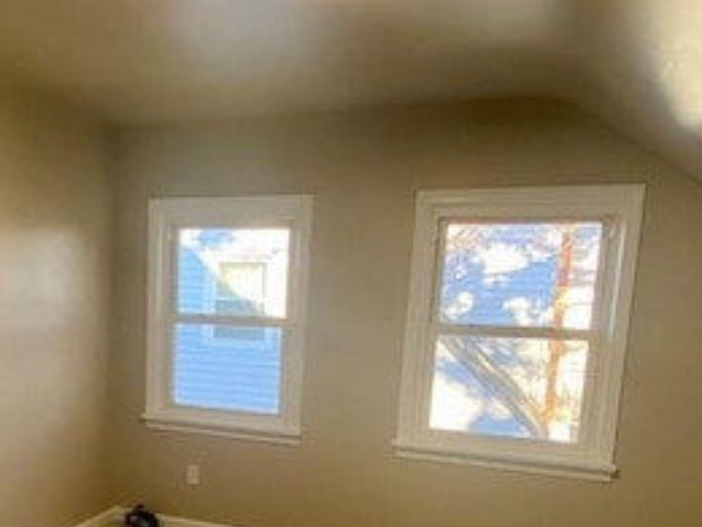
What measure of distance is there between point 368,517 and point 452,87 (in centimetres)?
208

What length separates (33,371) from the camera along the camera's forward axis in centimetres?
333

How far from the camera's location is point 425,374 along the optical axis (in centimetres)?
366

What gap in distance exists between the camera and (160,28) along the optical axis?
258cm

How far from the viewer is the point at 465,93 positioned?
3.49 meters

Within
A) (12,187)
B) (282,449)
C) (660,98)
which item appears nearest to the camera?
(660,98)

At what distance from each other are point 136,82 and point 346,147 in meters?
1.09

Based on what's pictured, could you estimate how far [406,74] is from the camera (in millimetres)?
3163

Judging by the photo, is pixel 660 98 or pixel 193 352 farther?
pixel 193 352

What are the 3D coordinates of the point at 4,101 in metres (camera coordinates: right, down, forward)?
(-1.55, -0.71, 3.18)

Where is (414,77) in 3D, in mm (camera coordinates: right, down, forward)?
(216, -715, 3205)

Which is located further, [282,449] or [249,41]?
[282,449]

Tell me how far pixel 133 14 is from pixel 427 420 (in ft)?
7.45

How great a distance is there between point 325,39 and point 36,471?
2.39m

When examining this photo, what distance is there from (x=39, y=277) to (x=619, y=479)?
2.89 m

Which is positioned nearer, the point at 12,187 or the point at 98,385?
the point at 12,187

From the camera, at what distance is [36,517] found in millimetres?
3309

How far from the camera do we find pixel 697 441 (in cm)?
334

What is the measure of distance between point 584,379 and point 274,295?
1.58 m

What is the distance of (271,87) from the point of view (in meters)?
3.36

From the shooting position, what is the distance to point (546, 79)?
3.22 m

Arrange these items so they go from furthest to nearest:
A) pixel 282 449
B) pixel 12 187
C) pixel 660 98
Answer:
pixel 282 449 → pixel 12 187 → pixel 660 98

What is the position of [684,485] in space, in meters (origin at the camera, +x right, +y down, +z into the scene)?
(1.44, 1.01, 3.35)
